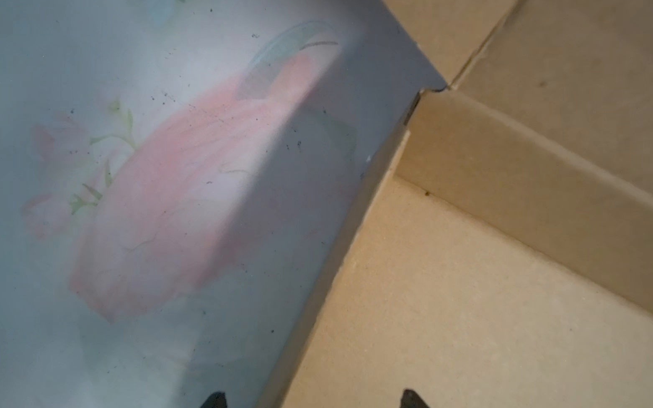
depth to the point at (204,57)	14.5 cm
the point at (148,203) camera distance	13.9 cm
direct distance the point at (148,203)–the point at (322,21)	12.0 cm
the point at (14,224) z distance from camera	13.7 cm
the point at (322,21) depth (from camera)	14.6 cm
